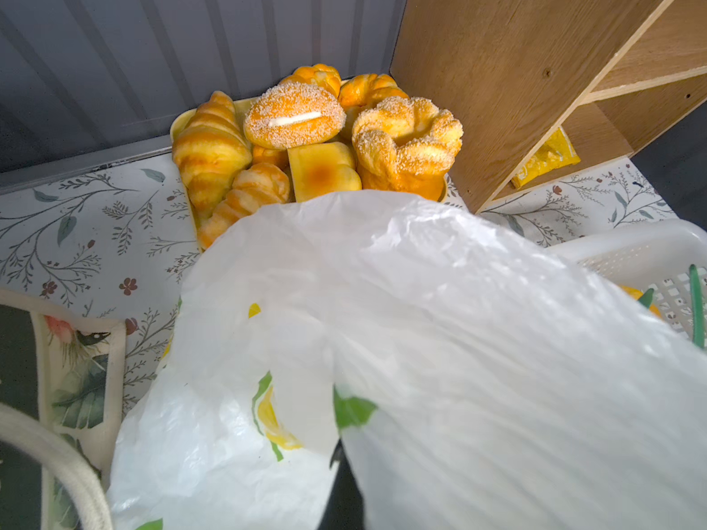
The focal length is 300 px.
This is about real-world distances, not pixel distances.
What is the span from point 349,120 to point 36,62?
30.5cm

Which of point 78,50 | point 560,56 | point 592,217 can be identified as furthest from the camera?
point 592,217

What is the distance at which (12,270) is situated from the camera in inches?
12.19

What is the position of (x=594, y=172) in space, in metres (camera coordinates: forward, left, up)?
(0.448, -0.371, 0.132)

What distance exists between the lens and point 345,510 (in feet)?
0.206

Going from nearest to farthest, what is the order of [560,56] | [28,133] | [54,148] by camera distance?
1. [560,56]
2. [28,133]
3. [54,148]

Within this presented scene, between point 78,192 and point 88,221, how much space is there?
0.039 meters

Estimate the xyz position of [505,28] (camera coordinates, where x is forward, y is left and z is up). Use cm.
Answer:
(27.8, -14.4, 20.8)

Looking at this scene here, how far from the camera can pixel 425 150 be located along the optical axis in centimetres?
29.8

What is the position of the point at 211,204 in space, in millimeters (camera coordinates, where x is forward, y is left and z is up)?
(327, 150, 60)

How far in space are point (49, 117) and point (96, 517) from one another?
1.236 feet

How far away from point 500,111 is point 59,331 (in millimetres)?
430

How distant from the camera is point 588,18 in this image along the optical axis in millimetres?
216

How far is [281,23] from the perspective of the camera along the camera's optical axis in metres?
0.353

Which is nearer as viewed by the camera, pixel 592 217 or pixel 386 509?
pixel 386 509

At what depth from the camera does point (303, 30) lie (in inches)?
14.52

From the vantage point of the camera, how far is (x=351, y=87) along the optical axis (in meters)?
0.417

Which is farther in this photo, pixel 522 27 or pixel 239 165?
pixel 239 165

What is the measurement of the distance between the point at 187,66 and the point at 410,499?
1.421 feet

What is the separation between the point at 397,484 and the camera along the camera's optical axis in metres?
0.116

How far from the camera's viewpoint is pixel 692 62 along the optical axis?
289 mm

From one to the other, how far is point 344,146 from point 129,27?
0.230 m

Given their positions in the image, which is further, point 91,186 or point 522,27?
point 91,186
